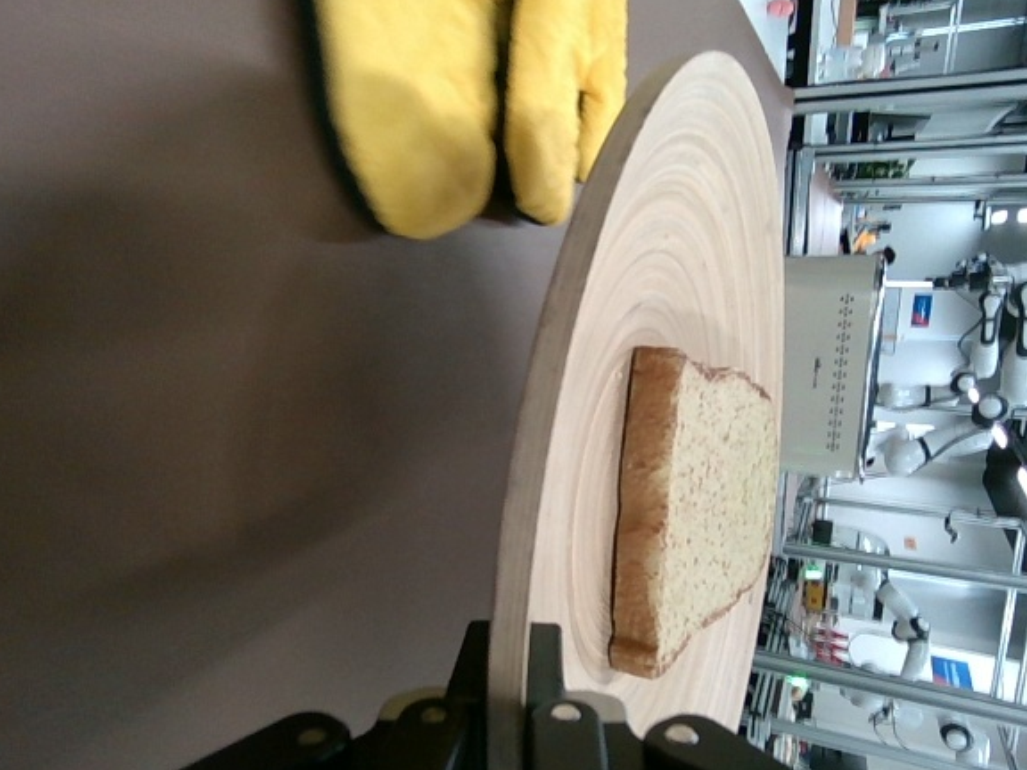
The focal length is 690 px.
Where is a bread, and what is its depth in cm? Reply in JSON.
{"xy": [699, 434], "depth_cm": 23.0}
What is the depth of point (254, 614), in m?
0.203
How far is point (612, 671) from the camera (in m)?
0.218
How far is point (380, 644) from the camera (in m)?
0.262
